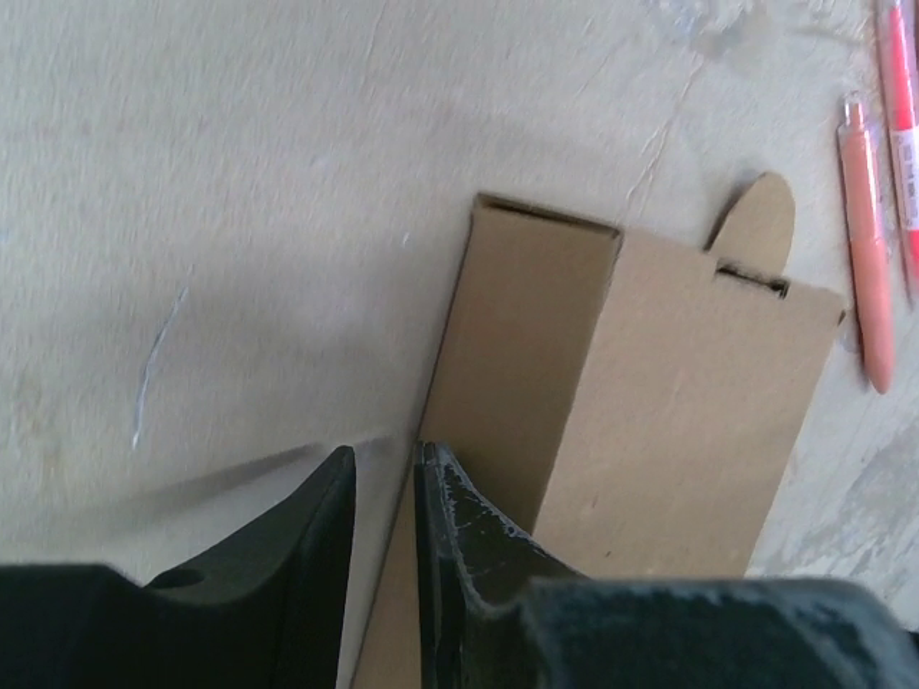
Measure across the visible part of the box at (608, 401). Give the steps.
Actual span ~ 10.0 cm
Edges: (440, 349), (788, 457)
Span in the image = sqrt((788 - 440)**2 + (457 - 349)**2) = 364 px
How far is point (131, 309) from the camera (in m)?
0.13
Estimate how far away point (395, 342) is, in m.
0.16
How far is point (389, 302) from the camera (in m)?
0.15
